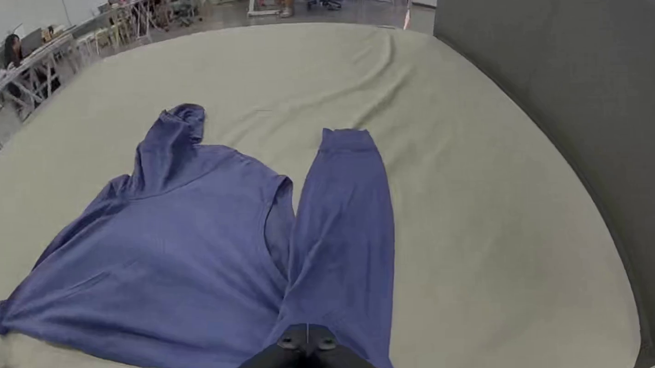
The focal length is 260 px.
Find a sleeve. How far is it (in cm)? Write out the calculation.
Location: (341, 223)
Opposite edges: (291, 259), (395, 255)
Size in pixels = sqrt((395 - 291)^2 + (259 - 255)^2) = 104 px
Actual size ≈ 12.0 cm
Distance from the camera = focal length * actual size / size in pixels = 260 * 12.0 / 104 = 30.0 cm
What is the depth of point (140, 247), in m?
0.298
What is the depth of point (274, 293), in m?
0.264
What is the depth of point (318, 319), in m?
0.243
